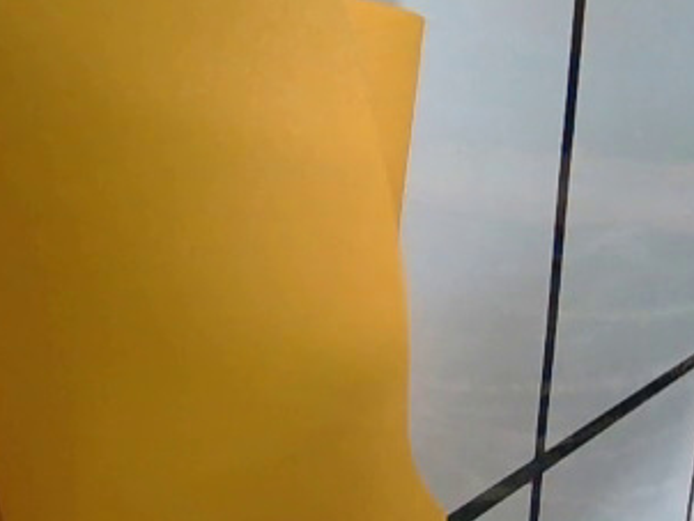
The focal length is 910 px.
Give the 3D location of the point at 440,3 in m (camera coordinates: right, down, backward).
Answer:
(0.011, -0.031, -0.116)

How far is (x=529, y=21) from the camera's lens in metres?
0.135

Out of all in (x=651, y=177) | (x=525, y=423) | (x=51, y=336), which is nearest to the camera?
(x=51, y=336)

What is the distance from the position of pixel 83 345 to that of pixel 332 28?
0.038 m

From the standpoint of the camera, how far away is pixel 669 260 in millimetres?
201

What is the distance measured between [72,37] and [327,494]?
0.053 meters

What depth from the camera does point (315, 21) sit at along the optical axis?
0.085m

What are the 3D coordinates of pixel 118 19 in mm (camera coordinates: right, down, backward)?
(-17, -18, -69)

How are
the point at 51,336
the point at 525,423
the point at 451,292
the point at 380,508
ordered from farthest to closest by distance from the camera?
the point at 525,423
the point at 451,292
the point at 380,508
the point at 51,336

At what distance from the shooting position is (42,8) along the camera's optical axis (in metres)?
0.064

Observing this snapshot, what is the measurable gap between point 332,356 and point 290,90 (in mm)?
27

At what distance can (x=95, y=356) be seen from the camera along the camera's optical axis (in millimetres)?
72

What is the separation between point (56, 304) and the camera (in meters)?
0.069

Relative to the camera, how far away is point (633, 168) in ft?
0.576

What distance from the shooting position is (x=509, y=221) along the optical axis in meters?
0.139

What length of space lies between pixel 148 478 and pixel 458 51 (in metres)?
0.070

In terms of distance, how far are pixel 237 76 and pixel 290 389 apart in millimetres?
30

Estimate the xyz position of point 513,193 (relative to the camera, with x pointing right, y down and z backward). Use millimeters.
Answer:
(24, -9, -139)

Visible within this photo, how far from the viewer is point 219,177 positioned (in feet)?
0.256

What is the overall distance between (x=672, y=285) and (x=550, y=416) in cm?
5.9

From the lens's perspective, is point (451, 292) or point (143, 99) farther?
point (451, 292)

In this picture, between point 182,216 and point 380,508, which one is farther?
point 380,508

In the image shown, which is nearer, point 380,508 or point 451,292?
point 380,508
